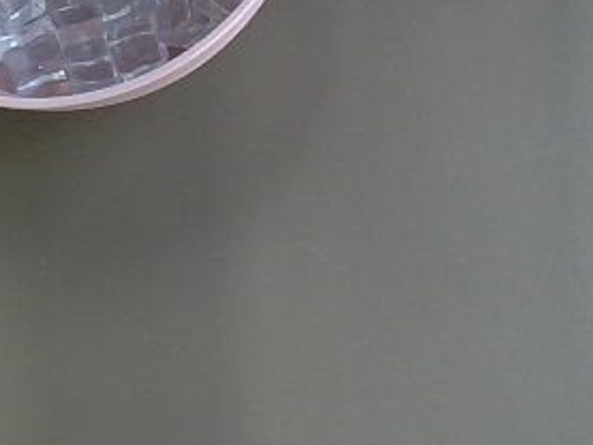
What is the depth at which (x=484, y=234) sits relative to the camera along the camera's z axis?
426mm

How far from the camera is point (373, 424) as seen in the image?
42.0cm

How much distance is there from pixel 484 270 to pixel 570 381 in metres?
0.058

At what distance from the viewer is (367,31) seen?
439 mm

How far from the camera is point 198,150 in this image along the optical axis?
437 millimetres

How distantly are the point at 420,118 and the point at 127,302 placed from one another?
151 mm

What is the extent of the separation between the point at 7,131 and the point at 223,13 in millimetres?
126

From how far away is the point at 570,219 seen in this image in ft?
1.394

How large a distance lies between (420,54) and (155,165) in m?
0.126

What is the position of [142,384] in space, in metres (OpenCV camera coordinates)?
(-0.067, 0.071, 0.427)

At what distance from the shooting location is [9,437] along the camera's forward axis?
1.402 feet

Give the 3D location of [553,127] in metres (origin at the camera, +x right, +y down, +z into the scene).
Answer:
(0.109, -0.040, 0.430)

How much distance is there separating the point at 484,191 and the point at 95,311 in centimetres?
17.7

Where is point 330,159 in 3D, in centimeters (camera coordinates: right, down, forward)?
(1.5, -2.7, 43.3)

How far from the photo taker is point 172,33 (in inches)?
15.26

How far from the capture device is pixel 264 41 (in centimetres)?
44.1

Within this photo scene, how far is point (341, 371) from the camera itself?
1.388 feet

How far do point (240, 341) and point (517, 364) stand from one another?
11.7cm
